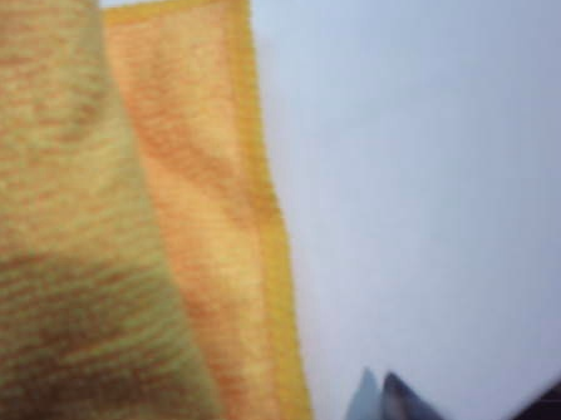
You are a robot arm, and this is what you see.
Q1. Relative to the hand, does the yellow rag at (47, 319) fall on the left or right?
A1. Left

